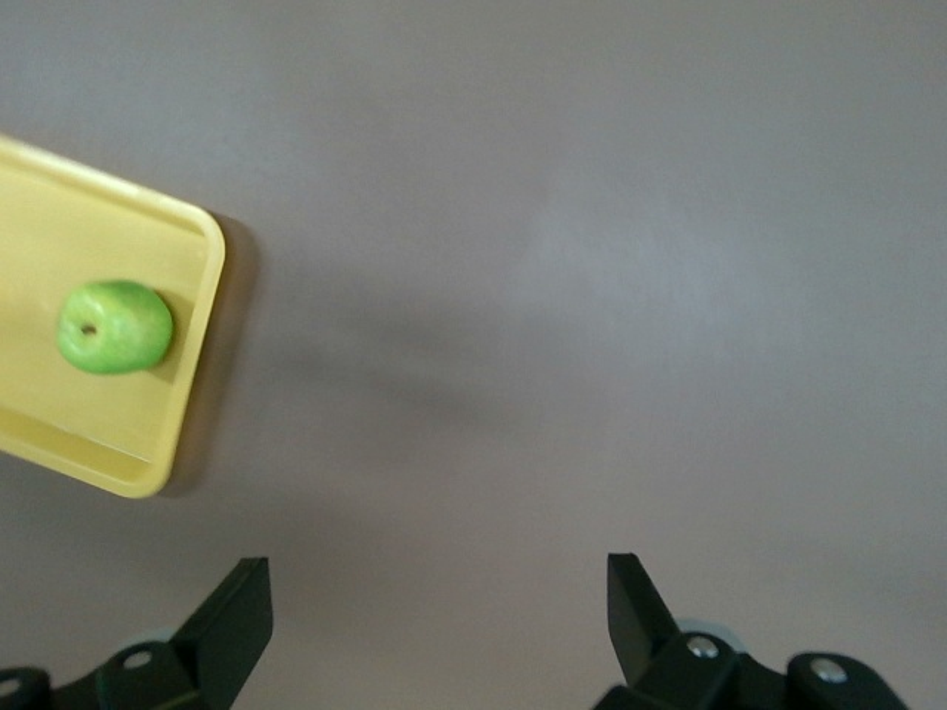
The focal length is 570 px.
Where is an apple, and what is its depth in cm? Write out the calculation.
Location: (116, 326)
Opposite edges: (115, 280), (115, 373)
Size in the image = 373 - 280 = 93 px
True size ≈ 7.5 cm
Depth = focal length * true size / size in the image = 570 * 7.5 / 93 = 46.0 cm
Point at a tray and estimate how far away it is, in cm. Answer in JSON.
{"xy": [59, 235], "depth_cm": 50.6}
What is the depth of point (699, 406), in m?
0.466
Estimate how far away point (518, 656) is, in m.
0.510
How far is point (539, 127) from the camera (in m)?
0.453
